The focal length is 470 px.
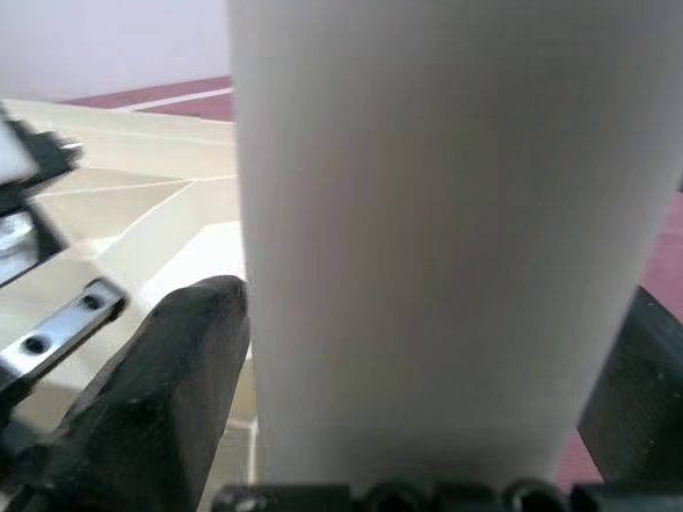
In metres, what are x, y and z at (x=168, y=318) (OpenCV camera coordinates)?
(-0.027, 0.010, 0.073)

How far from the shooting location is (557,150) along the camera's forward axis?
0.157 ft

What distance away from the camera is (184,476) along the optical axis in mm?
65

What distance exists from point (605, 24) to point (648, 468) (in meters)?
0.057

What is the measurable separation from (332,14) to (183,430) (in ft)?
0.179

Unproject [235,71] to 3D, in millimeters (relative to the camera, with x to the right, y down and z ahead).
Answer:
(-13, -22, 56)

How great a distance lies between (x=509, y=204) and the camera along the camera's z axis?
5.1cm

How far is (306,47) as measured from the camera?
4.7 centimetres

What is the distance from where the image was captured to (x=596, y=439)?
0.071 m

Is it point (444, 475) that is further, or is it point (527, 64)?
point (444, 475)

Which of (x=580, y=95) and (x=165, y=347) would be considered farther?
(x=165, y=347)

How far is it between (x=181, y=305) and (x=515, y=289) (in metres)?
0.051

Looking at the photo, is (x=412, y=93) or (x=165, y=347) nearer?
(x=412, y=93)

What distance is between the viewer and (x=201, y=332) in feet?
0.234

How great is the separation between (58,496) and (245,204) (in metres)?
0.040

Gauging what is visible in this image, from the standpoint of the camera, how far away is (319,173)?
0.172 ft

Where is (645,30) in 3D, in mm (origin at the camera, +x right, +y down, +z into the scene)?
(28, -21, 43)

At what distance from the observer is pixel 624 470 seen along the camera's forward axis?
0.067m

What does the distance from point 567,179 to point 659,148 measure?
0.041 ft

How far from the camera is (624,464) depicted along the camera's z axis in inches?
2.62
